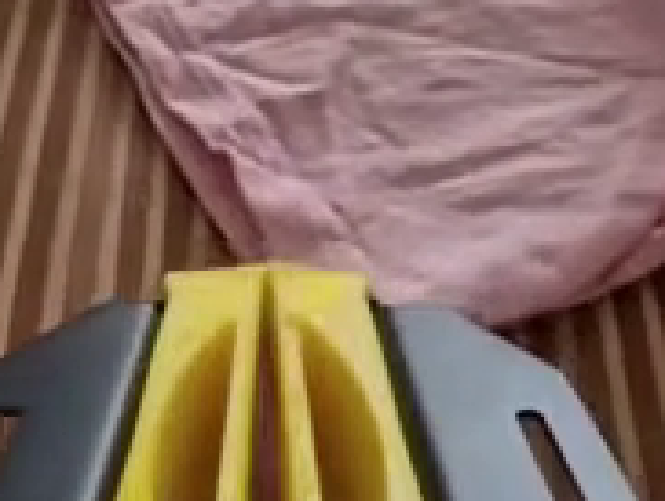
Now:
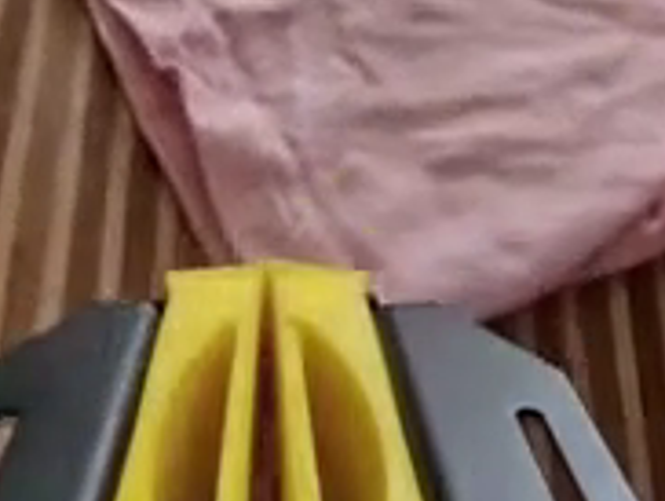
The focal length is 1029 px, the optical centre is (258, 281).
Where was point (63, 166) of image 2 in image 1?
[106, 228]
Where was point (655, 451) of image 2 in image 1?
[655, 460]
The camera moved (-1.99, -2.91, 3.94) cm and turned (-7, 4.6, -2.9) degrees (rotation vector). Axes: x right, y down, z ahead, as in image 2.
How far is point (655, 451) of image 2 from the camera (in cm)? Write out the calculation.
Match in image 1: (655, 460)
Lens distortion: too large to triangulate
Depth ≈ 29.4 cm
